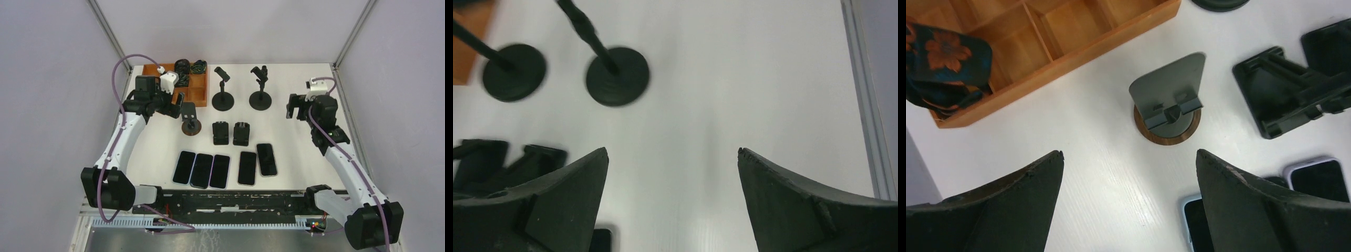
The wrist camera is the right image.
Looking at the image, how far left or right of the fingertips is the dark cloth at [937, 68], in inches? left by 8
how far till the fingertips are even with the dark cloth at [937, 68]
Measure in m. 0.11
